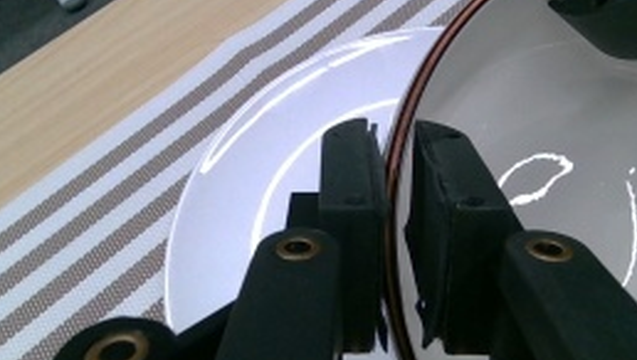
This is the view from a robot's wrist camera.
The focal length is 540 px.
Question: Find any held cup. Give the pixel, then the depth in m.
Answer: I can't tell, because I don't see any held cup.

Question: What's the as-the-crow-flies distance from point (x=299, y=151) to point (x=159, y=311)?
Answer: 0.088m

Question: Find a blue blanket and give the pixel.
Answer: I don't see any blue blanket in this image.

